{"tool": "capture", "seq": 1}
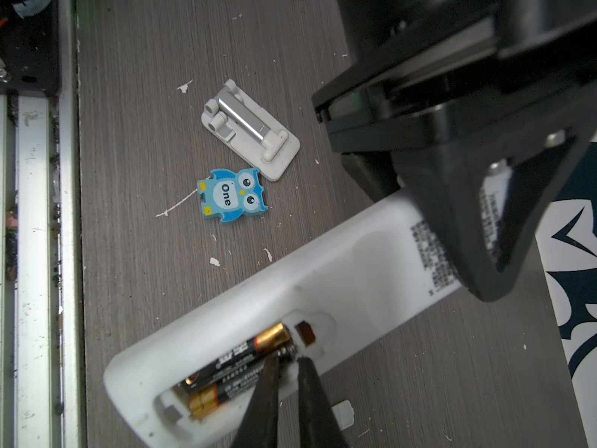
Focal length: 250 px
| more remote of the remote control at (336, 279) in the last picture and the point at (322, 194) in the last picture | point at (322, 194) in the last picture |
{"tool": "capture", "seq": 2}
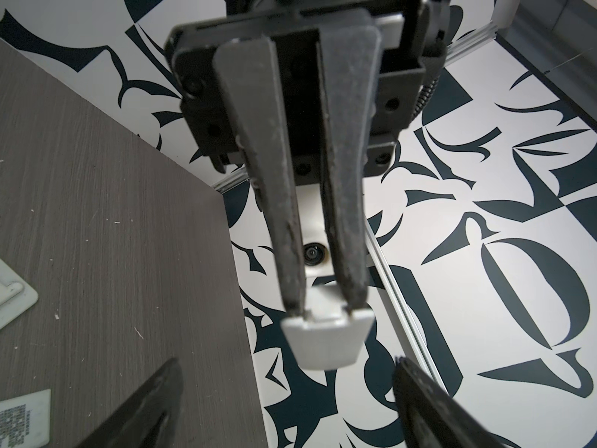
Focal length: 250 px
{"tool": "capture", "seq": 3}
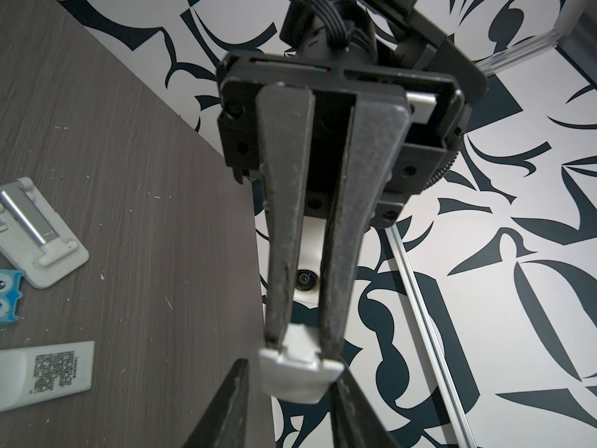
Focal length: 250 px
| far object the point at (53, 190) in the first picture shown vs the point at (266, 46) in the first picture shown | point at (266, 46) in the first picture shown |
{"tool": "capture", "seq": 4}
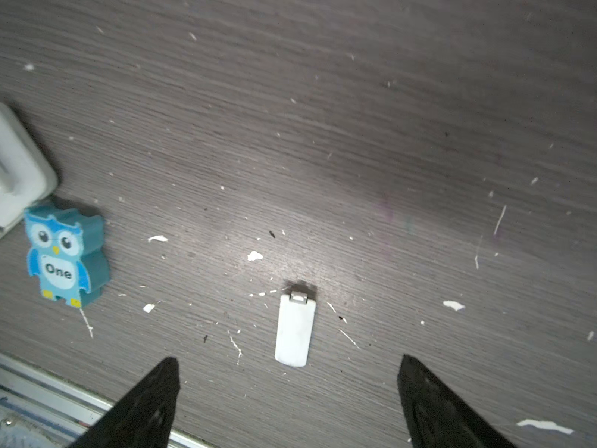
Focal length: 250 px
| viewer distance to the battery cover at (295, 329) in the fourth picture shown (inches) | 7.1 |
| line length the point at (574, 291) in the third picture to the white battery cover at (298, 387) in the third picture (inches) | 28.1 |
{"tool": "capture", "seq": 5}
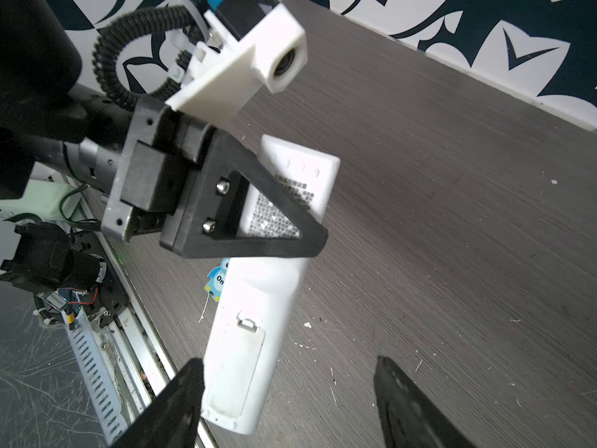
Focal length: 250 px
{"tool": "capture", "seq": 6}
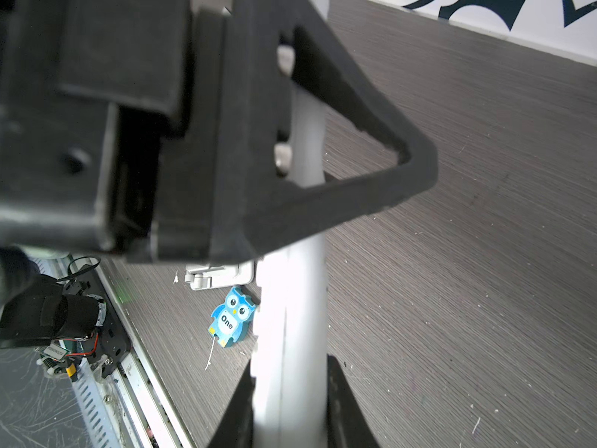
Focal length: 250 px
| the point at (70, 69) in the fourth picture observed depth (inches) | 6.3 |
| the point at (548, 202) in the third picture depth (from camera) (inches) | 23.0 |
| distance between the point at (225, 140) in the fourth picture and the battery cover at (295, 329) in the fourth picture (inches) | 5.2 |
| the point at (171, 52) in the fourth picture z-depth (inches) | 5.9 |
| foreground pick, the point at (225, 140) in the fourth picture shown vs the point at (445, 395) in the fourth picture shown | point at (445, 395) in the fourth picture shown |
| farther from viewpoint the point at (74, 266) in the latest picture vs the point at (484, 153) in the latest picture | point at (74, 266) in the latest picture |
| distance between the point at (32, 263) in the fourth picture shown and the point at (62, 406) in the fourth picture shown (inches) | 6.7 |
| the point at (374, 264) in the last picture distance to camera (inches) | 13.3 |
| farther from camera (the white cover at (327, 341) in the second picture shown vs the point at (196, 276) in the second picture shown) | point at (196, 276) in the second picture shown |
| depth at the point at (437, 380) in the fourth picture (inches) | 3.0 |
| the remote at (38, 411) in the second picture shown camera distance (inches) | 9.8 |
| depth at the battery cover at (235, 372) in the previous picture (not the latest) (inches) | 6.1 |
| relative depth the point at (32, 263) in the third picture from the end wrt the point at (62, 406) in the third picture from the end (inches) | -2.6 |
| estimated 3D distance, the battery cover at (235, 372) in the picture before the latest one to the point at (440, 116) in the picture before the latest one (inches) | 20.0 |
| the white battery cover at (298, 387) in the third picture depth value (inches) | 3.1 |
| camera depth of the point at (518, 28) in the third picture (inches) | 26.6 |
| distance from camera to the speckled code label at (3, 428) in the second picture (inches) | 8.8 |
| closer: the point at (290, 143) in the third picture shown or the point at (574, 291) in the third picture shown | point at (290, 143) in the third picture shown |
